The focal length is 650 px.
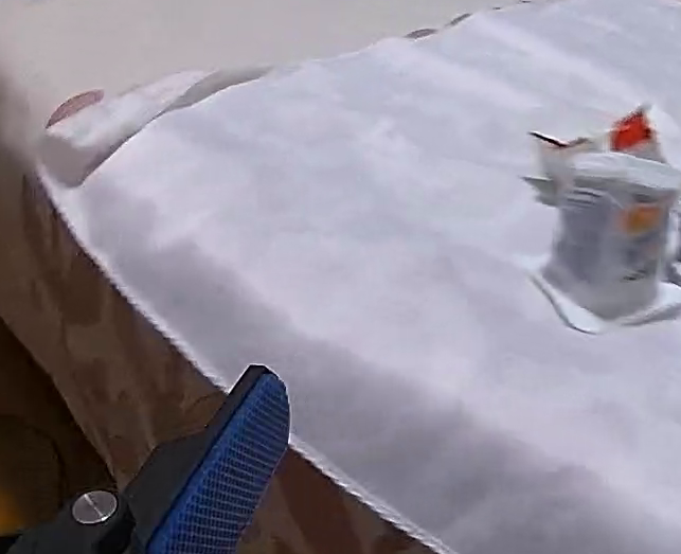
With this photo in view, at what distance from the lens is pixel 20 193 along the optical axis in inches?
13.56

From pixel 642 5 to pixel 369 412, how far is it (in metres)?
0.74

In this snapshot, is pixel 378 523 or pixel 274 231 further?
pixel 274 231

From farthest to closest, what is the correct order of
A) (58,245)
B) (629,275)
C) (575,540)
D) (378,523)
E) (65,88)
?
(65,88), (58,245), (629,275), (378,523), (575,540)

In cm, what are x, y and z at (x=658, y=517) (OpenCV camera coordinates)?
(9.3, 7.8, 17.6)

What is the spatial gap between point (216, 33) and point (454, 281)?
0.35 meters

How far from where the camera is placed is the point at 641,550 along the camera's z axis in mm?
172

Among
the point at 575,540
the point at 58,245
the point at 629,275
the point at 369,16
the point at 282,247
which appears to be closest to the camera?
the point at 575,540

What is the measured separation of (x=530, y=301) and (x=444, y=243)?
0.05 m

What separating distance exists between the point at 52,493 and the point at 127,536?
71.2 centimetres

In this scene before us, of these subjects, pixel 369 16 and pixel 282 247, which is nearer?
pixel 282 247

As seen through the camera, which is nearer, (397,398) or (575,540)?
(575,540)

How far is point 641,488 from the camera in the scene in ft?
0.60

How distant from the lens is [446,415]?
8.21 inches

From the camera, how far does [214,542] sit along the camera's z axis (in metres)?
0.09

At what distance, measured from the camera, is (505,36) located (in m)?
0.56

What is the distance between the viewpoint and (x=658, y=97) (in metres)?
0.51

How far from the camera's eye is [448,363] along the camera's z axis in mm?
222

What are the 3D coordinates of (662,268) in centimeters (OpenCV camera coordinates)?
(13.0, -0.2, 24.3)

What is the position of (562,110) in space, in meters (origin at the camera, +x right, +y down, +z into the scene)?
(0.167, -0.127, 0.463)

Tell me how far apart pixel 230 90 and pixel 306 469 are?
26.8 centimetres

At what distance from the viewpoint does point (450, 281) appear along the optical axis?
0.26 meters

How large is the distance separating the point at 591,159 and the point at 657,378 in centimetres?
9.1
